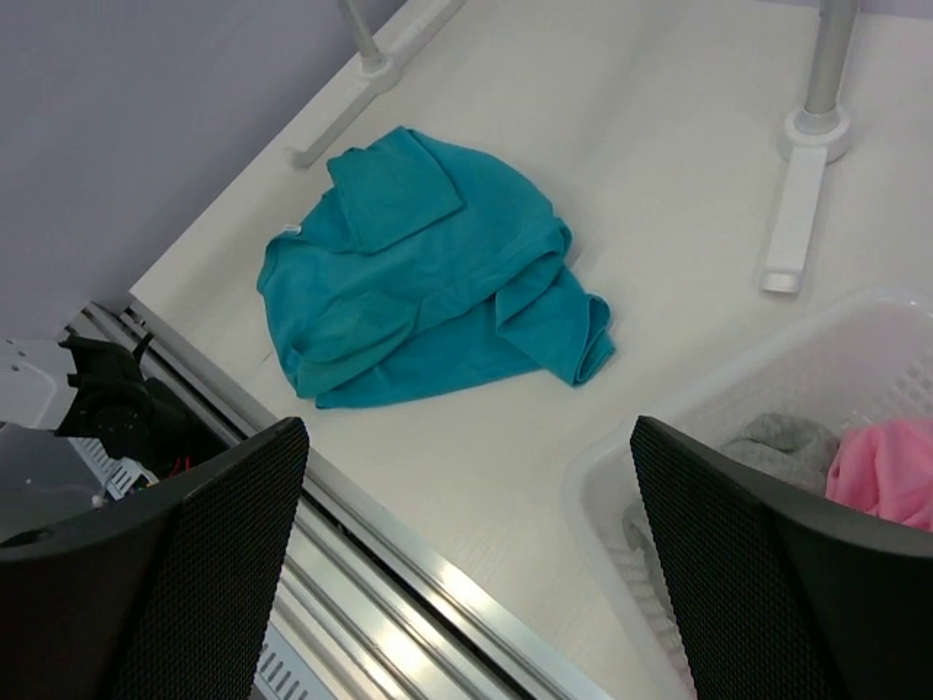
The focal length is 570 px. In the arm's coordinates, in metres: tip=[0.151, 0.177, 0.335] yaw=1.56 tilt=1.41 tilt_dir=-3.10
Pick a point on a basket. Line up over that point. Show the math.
Basket: at (853, 365)
Where the gripper would land: (590, 572)
Gap right in the image ≈ 0.184 m
Gap up in the image ≈ 0.125 m
Image right, in the arm's axes = (cos(yaw), sin(yaw)) = (cos(1.56), sin(1.56)) = (0.011, 1.000)
Image up, in the arm's axes = (-sin(yaw), cos(yaw)) = (-1.000, 0.011)
Move = gap right × image right + gap up × image up = 0.184 × (0.011, 1.000) + 0.125 × (-1.000, 0.011) = (-0.123, 0.185) m
Target = tip + move = (0.151, 0.177) + (-0.123, 0.185) = (0.028, 0.362) m
Distance to move = √((-0.123)² + 0.185²) = 0.222 m
Lined up before moving (within 0.02 m)? 0.222 ≥ 0.02, so no
